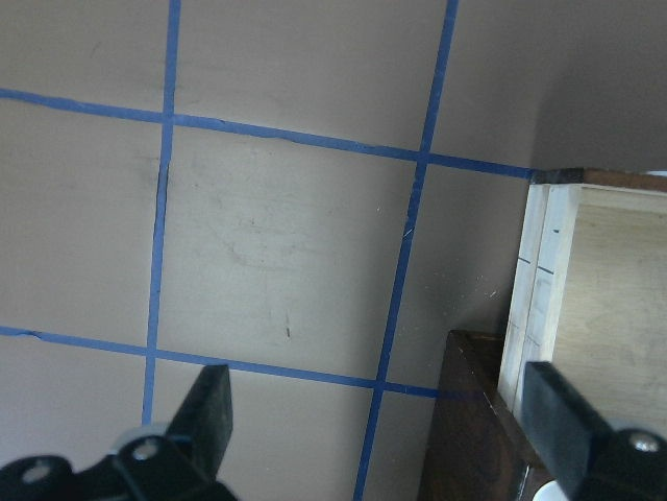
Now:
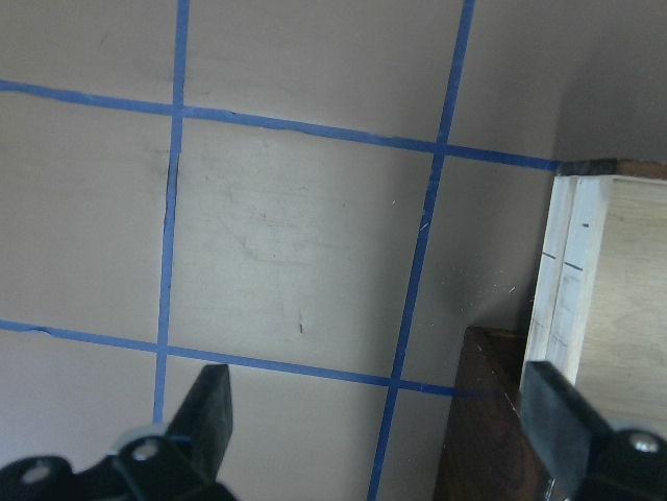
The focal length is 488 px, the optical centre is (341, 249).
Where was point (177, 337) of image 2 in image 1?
[166, 341]
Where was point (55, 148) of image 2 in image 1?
[47, 155]
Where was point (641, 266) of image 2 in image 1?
[612, 270]
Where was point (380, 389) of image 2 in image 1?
[366, 391]
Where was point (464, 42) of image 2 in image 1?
[445, 55]
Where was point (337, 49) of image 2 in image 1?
[323, 61]
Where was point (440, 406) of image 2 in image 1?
[423, 407]
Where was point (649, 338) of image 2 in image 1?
[621, 339]
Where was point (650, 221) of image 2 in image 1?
[620, 228]
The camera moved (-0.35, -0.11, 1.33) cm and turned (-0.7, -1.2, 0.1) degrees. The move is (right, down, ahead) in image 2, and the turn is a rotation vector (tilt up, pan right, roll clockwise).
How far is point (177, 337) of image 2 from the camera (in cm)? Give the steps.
In image 1: (166, 341)
Lens distortion: small
With the camera's turn undone = (166, 341) rotated by (0.7, 1.2, -0.1) degrees = (178, 334)
Shift in y = 334 - 337 = -3 px, too small to triangulate
Depth ≈ 49.1 cm
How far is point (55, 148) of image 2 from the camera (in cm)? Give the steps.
In image 1: (47, 155)
Lens distortion: small
With the camera's turn undone = (47, 155) rotated by (0.7, 1.2, -0.1) degrees = (60, 150)
Shift in x = 60 - 55 = 5 px, too small to triangulate
Depth ≈ 44.8 cm
